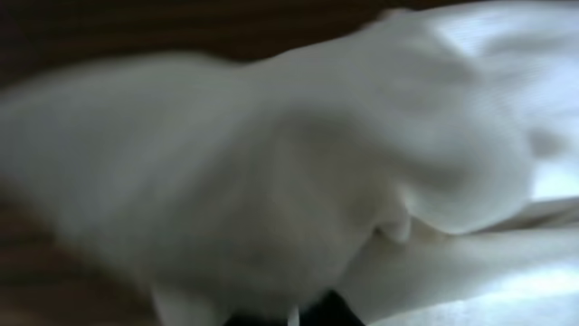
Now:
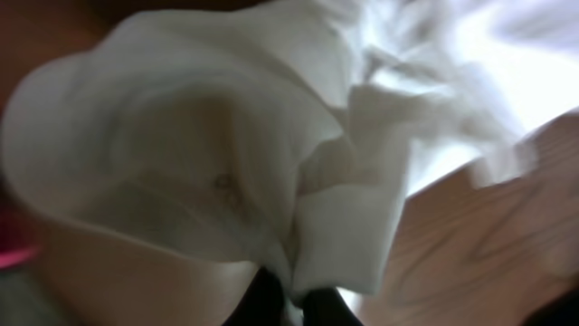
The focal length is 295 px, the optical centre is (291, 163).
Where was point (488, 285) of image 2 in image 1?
out of view
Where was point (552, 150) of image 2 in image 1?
out of view
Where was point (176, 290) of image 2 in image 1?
out of view
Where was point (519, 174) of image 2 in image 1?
out of view
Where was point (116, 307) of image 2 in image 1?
out of view
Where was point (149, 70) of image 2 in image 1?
out of view
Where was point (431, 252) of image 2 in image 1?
out of view
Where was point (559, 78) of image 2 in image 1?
out of view
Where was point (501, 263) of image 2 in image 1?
out of view
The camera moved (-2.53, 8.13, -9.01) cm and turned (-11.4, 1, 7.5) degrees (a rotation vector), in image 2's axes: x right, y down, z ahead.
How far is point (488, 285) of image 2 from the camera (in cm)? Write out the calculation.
Match in image 1: out of view, so can't triangulate
Depth by eye: about 32.3 cm
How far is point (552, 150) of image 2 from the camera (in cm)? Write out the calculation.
Match in image 1: out of view, so can't triangulate
Depth by eye: about 28.4 cm
